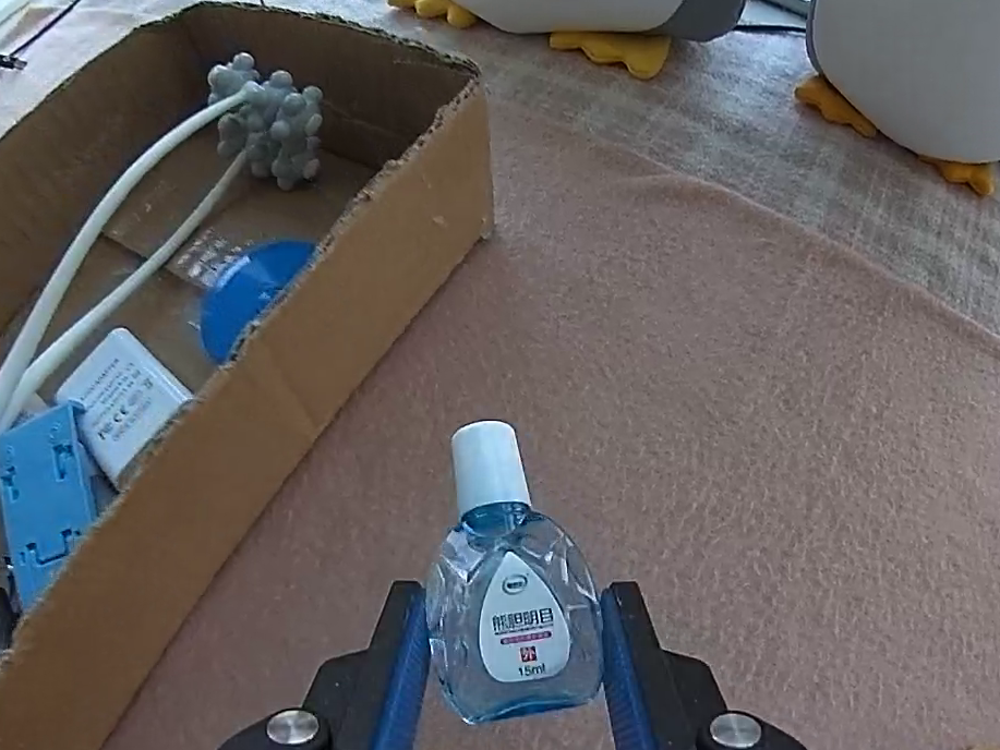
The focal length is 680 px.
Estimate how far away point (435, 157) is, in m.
0.168
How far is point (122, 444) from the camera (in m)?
0.167
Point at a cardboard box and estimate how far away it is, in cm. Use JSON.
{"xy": [397, 204], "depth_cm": 16.2}
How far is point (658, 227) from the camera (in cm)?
23.0
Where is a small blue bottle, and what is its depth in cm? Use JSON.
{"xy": [511, 603], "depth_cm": 11.2}
